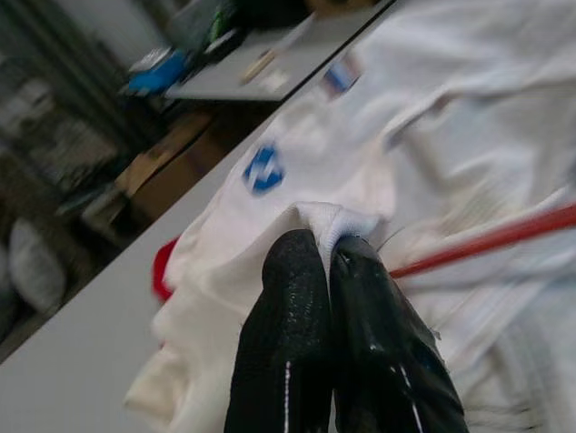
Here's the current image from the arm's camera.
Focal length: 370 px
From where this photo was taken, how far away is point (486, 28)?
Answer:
approximately 0.180 meters
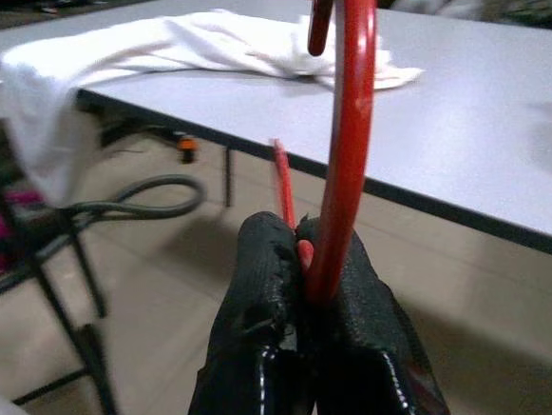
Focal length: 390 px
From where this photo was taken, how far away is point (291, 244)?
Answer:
approximately 0.074 meters
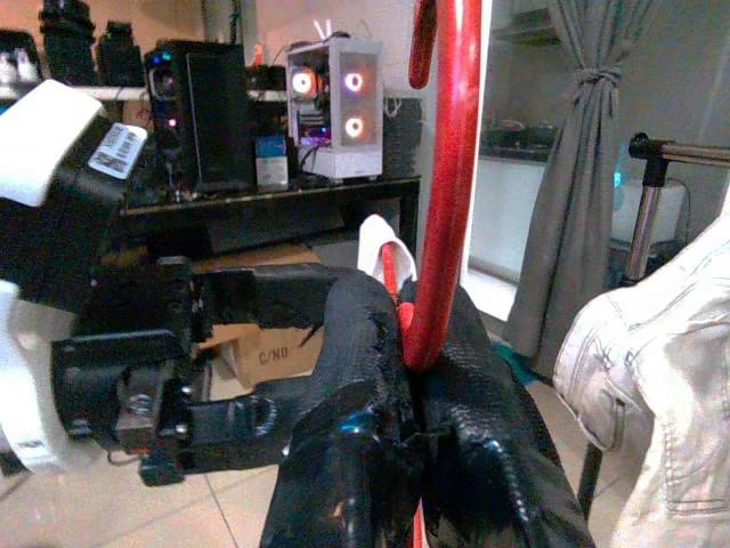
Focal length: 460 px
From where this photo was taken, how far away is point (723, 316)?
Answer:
approximately 0.393 meters
